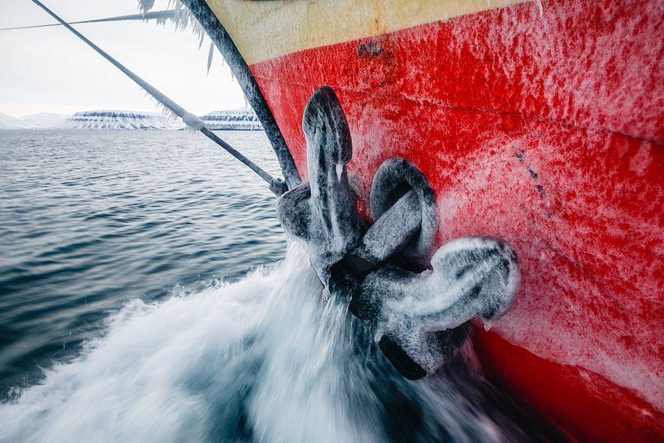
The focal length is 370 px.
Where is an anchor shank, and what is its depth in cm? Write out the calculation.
Pixel: (392, 230)
Endpoints: (365, 259), (418, 200)
Size in pixels = sqrt((418 - 365)**2 + (259 - 200)**2) = 79 px
True size ~ 28.0 cm
Depth = focal length * true size / size in pixels = 370 * 28.0 / 79 = 131.1 cm
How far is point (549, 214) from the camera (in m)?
1.02
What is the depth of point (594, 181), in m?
0.92
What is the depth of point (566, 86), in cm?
89.1
